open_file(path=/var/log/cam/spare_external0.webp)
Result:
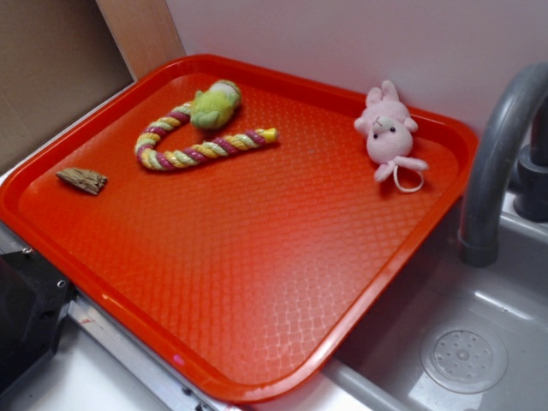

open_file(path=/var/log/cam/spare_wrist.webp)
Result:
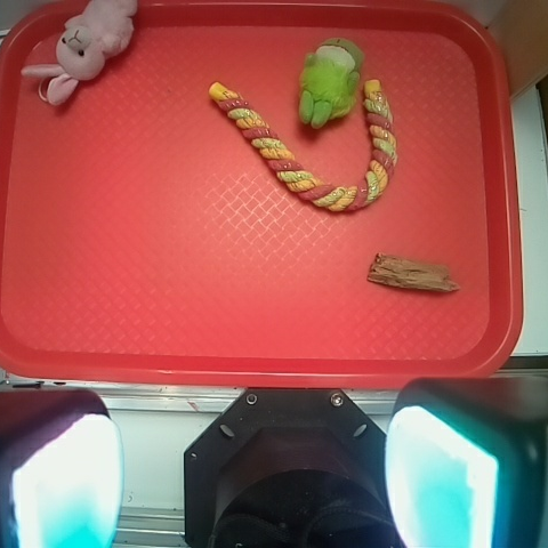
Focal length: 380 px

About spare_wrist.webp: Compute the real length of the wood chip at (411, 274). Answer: Looks like 0.07 m.
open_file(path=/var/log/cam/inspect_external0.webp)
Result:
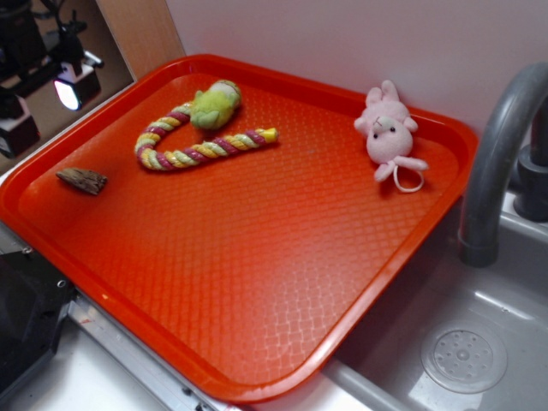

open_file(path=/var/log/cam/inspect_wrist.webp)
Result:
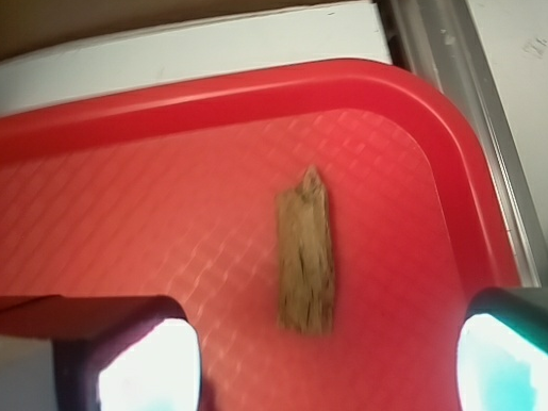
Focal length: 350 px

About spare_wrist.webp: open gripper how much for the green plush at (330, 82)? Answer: My estimate is 0.04 m.
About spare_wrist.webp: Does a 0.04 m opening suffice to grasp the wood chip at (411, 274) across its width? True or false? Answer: true
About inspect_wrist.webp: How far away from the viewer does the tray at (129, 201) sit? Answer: 0.15 m from the camera.
